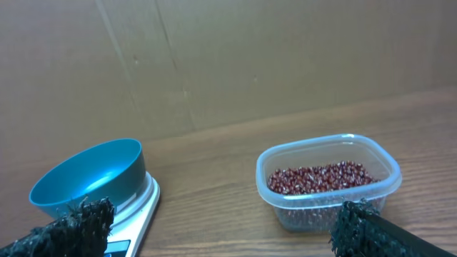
closer to TCP (the white scale near (136, 210)/the blue bowl near (102, 173)) = white scale
